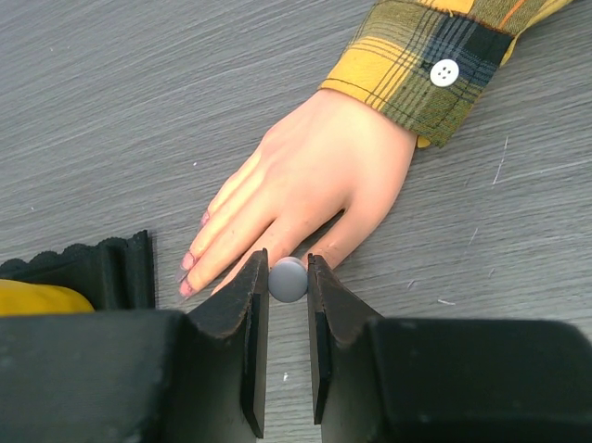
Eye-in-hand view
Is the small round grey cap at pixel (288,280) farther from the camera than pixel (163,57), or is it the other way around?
pixel (163,57)
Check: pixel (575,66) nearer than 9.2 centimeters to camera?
no
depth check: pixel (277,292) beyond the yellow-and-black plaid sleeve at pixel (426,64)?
no
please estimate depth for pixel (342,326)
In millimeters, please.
76 millimeters
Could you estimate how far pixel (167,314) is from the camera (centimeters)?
3.5 centimeters
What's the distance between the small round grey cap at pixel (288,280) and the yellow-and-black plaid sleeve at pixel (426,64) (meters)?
0.123 meters
